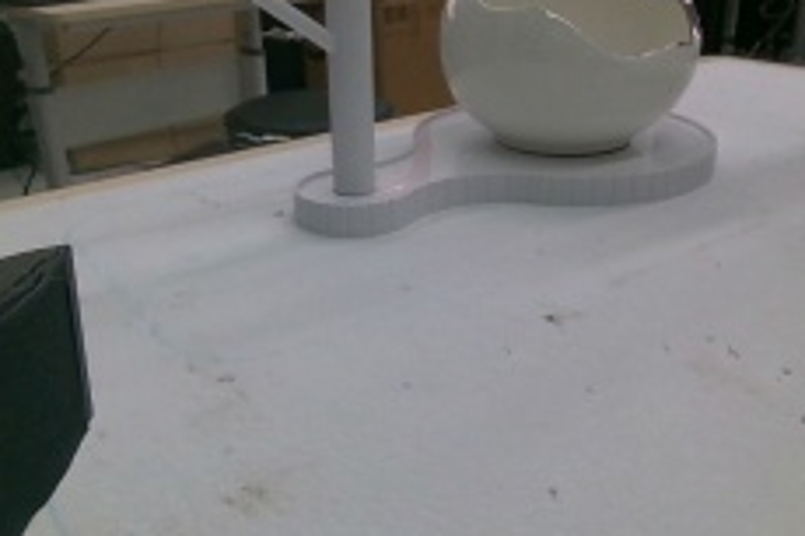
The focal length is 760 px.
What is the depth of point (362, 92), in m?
0.341
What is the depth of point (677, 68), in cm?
37.0
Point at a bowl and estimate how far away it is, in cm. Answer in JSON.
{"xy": [568, 43], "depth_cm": 35.0}
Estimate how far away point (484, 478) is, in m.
0.188
